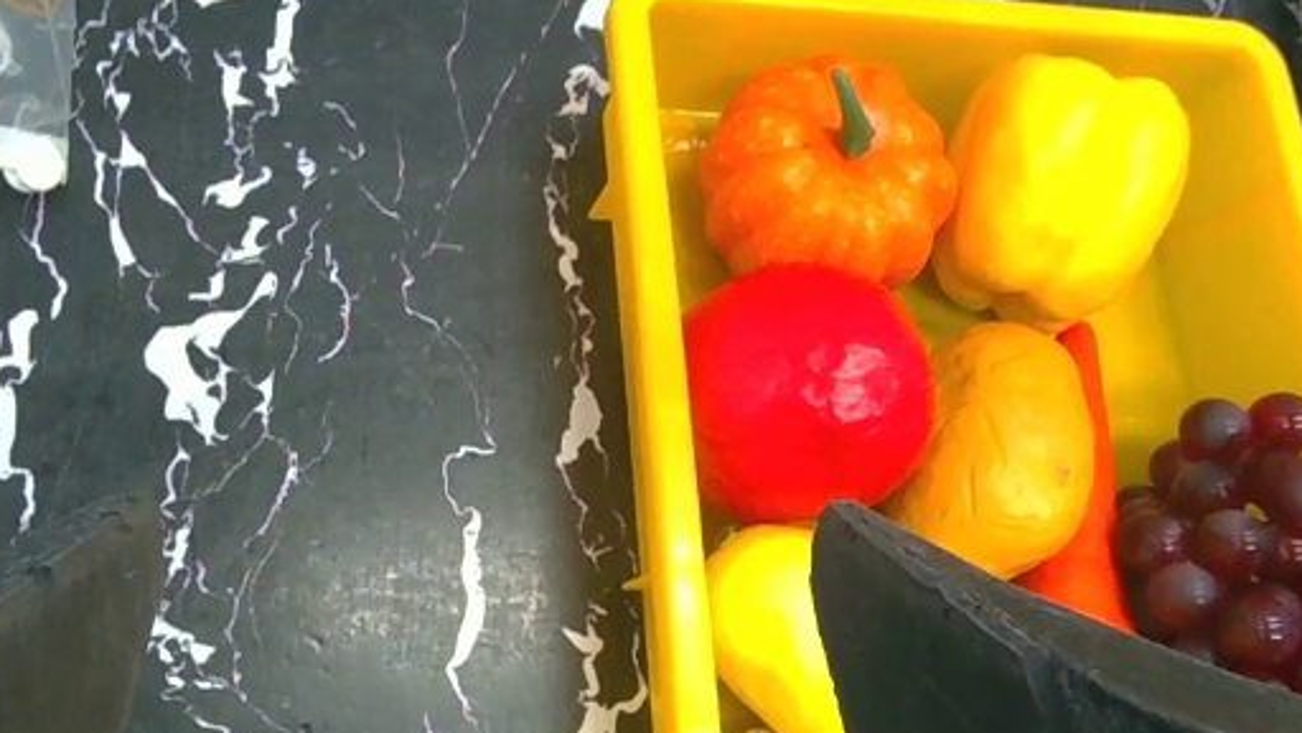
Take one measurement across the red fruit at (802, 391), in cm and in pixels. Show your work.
Actual size ≈ 6.8 cm
Edge pixels: (693, 404), (931, 377)
Size in pixels = √((931 - 693)² + (404 - 377)²) = 240 px
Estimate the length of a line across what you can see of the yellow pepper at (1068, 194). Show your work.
Actual size ≈ 7.0 cm
Edge pixels: (954, 166), (1169, 220)
Size in pixels = √((1169 - 954)² + (220 - 166)²) = 222 px
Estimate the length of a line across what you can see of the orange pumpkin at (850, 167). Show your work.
Actual size ≈ 8.1 cm
Edge pixels: (703, 155), (956, 176)
Size in pixels = √((956 - 703)² + (176 - 155)²) = 254 px
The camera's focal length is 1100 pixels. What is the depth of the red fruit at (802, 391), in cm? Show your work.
Distance = focal length × actual size / size in pixels = 1100 × 6.8 / 240 = 31.2 cm
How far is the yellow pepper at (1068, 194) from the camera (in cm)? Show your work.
Distance = focal length × actual size / size in pixels = 1100 × 7.0 / 222 = 34.7 cm
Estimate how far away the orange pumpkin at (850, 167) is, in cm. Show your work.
Distance = focal length × actual size / size in pixels = 1100 × 8.1 / 254 = 35.1 cm
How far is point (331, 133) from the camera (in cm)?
37.2
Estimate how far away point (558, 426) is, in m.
0.360
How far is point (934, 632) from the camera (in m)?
0.110
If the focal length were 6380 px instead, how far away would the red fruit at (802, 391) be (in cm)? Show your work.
Distance = focal length × actual size / size in pixels = 6380 × 6.8 / 240 = 180.8 cm
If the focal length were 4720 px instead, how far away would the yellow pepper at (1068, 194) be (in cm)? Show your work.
Distance = focal length × actual size / size in pixels = 4720 × 7.0 / 222 = 148.8 cm
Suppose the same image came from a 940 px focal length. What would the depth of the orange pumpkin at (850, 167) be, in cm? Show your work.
Distance = focal length × actual size / size in pixels = 940 × 8.1 / 254 = 30.0 cm
